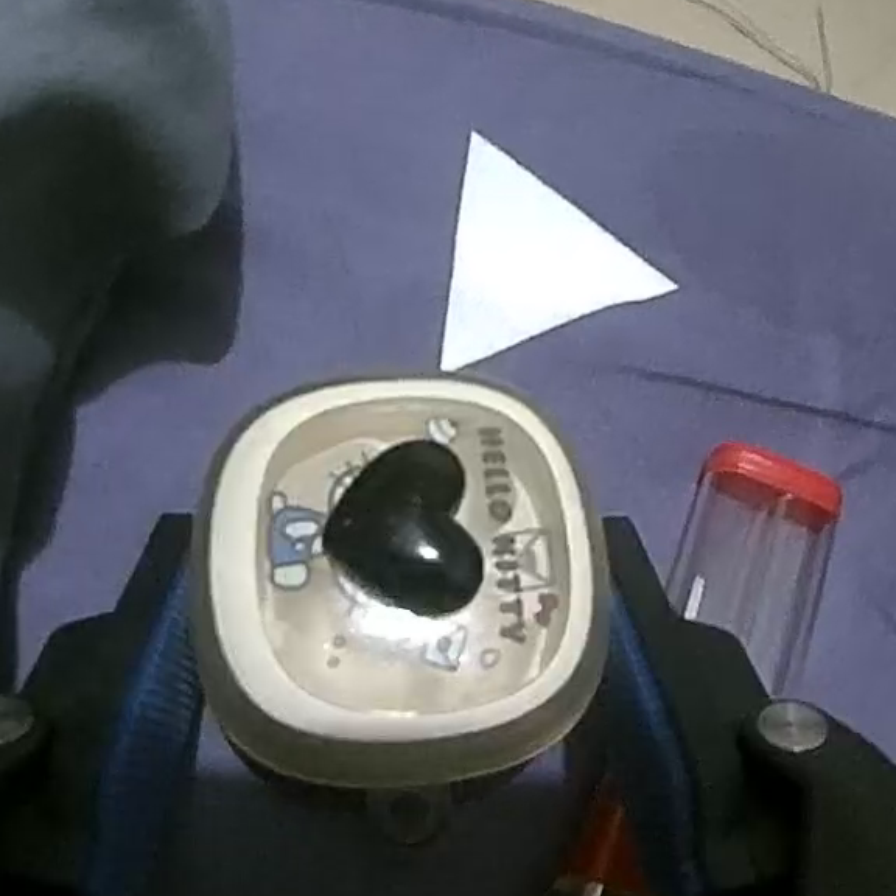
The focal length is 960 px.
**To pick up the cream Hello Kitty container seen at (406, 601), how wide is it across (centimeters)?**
roughly 4.2cm

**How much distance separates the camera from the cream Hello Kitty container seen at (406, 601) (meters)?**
Its depth is about 0.092m.

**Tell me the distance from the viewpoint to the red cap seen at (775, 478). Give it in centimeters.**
It's roughly 12.8cm from the lens.

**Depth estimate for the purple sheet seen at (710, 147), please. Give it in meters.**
0.168m.

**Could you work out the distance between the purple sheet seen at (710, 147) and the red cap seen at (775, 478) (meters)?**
About 0.067m apart.

